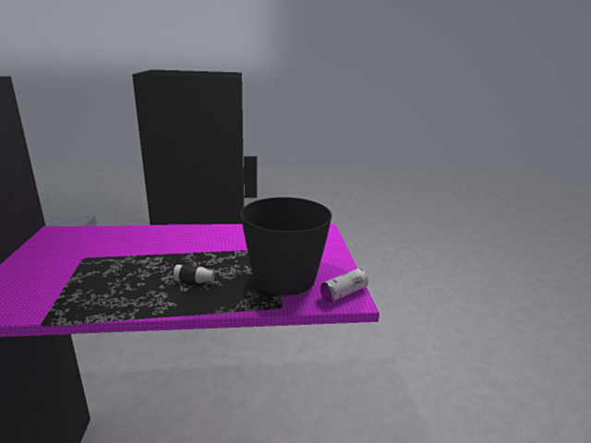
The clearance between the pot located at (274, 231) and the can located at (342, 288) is 3 cm.
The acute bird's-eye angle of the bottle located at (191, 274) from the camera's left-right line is 8°.
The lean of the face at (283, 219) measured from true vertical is 9°.
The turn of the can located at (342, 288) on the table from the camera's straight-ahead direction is 51°.
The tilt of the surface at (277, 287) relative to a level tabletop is 79°.
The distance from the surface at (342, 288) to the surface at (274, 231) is 24 cm.
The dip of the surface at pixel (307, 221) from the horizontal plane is 81°.
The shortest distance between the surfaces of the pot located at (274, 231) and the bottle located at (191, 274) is 10 cm.
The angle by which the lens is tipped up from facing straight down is 67°.
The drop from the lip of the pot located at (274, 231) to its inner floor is 20 cm.
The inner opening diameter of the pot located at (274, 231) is 24 cm.
